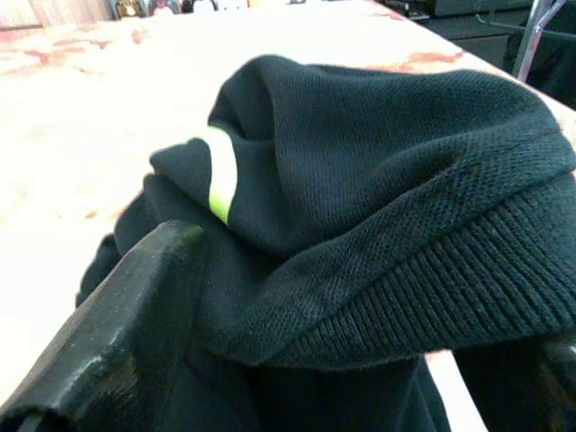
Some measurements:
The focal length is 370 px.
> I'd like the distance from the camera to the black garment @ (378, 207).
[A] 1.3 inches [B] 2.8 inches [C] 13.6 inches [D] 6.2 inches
[B]
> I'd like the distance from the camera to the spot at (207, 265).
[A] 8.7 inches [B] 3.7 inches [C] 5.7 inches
[B]
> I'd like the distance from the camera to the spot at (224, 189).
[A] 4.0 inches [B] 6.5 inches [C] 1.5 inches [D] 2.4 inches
[A]
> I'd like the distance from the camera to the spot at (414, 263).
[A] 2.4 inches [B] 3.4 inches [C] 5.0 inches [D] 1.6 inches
[A]
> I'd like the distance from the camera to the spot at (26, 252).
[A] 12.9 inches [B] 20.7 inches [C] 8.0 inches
[C]
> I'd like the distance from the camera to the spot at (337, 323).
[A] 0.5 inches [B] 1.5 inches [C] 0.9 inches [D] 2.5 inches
[D]
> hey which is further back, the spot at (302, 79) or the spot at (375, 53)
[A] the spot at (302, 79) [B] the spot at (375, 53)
[B]
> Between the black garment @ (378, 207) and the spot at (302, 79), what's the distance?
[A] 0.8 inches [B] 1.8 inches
[B]
